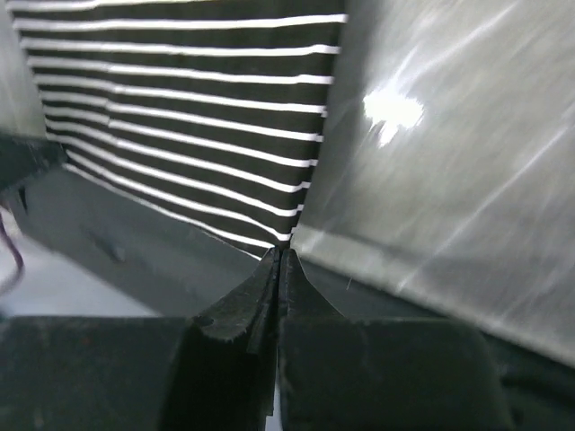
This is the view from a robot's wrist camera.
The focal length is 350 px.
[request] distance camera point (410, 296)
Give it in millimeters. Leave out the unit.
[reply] 163
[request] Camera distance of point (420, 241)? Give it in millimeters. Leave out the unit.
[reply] 148
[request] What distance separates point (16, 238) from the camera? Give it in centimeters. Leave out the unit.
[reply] 42.3
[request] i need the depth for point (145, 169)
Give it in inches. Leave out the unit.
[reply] 8.6
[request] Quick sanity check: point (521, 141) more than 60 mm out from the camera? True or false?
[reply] True
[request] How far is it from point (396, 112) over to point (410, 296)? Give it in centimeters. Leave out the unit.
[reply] 8.4
